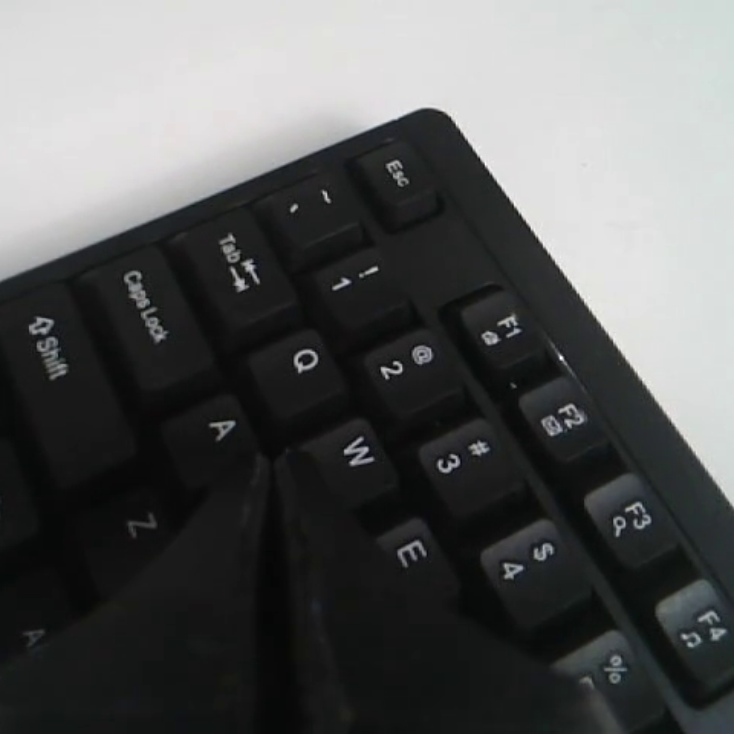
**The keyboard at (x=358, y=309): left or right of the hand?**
right

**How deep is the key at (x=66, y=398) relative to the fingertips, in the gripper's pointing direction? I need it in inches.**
The key at (x=66, y=398): 0.8in.

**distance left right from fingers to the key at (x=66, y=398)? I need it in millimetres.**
Estimate: 36mm to the left.

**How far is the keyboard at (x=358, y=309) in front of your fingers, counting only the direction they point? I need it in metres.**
Close to 0.033m.

